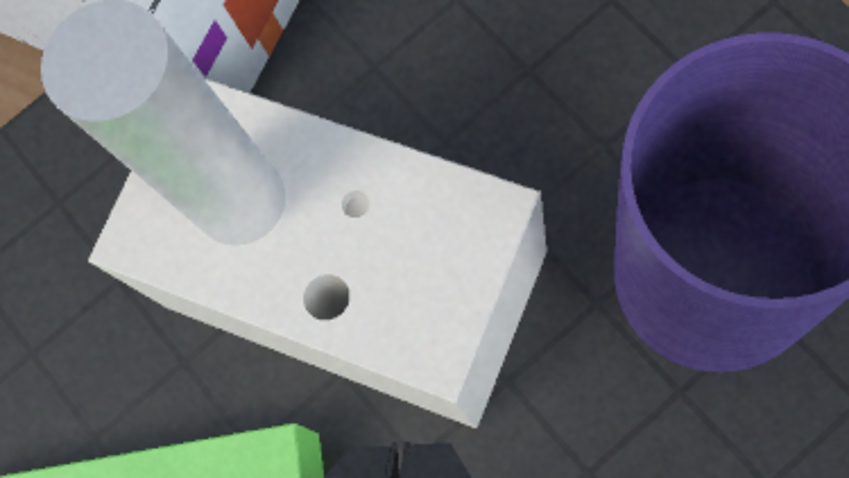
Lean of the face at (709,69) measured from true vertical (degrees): 1
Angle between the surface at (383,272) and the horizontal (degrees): 0
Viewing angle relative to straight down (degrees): 20
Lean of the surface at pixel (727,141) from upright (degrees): 1
